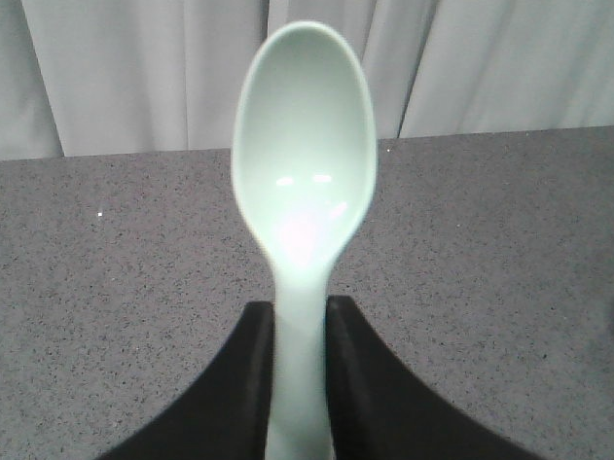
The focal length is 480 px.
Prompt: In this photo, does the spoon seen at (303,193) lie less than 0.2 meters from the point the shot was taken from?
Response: Yes.

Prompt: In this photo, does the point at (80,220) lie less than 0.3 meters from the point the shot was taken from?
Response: No.

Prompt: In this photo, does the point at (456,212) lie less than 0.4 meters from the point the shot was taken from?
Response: No.

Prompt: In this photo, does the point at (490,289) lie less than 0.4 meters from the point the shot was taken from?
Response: No.

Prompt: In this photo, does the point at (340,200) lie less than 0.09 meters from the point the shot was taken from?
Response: No.

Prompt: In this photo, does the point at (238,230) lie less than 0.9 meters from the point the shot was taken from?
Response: Yes.

